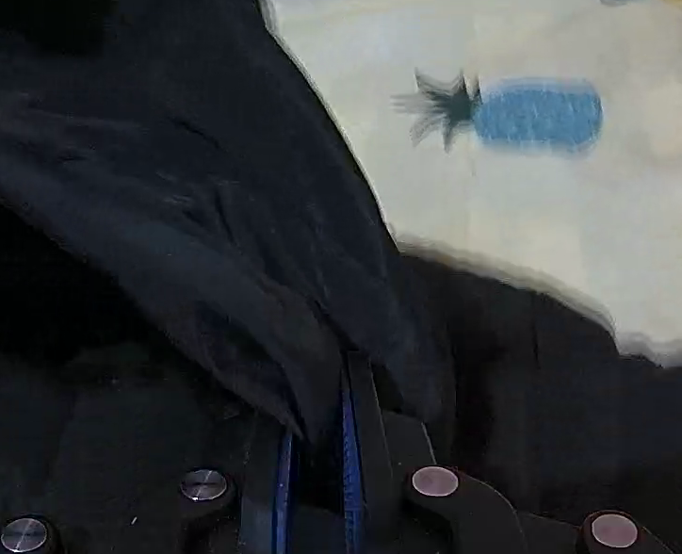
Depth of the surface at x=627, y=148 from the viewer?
36.9 centimetres
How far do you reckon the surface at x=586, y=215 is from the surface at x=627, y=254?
4.3 centimetres
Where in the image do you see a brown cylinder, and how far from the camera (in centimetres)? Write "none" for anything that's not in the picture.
none
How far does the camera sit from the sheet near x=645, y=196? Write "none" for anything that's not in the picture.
33.1 centimetres
